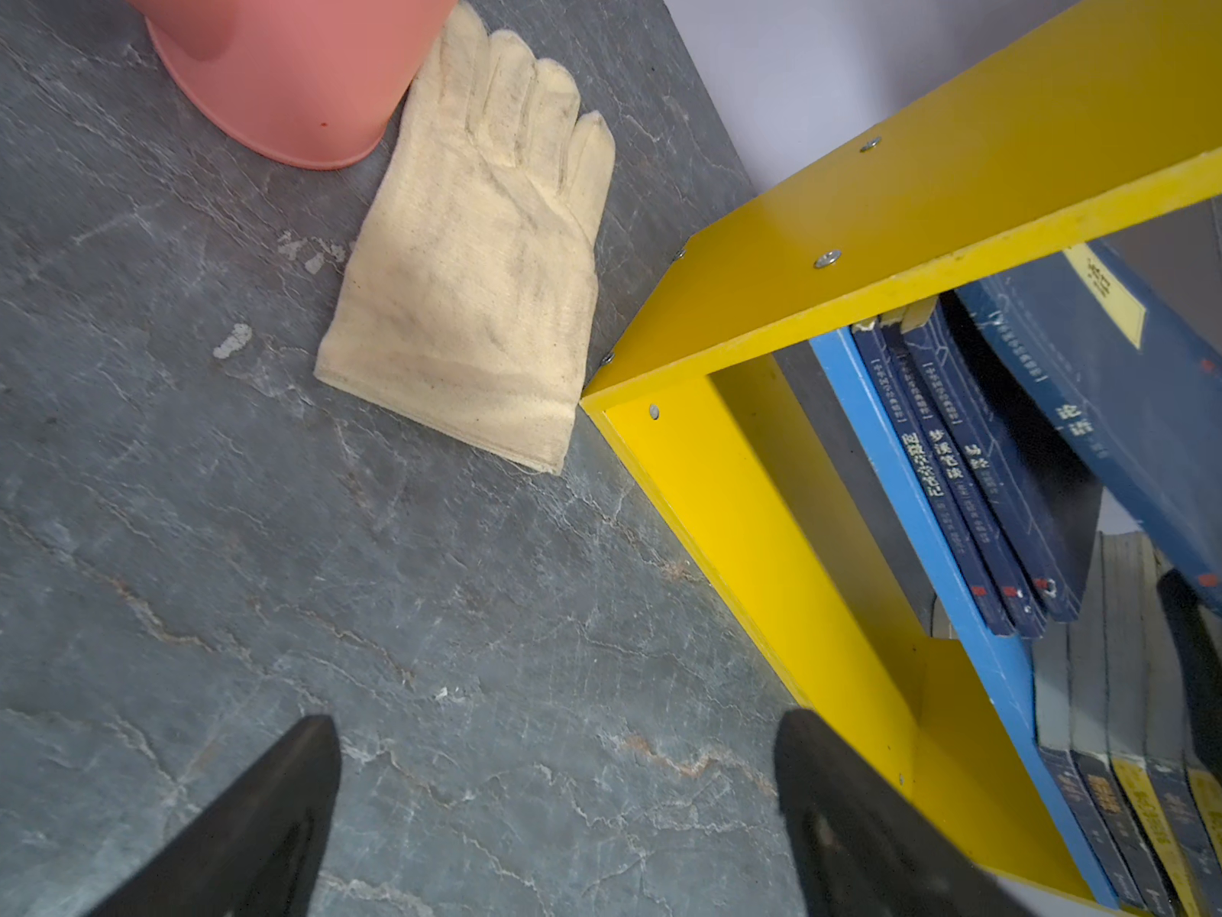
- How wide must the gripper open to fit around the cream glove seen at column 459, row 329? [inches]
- 5.2 in
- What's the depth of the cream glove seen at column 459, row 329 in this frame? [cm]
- 25.8 cm
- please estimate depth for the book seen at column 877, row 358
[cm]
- 20.8 cm
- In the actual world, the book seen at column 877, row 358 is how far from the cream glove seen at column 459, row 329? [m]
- 0.185 m
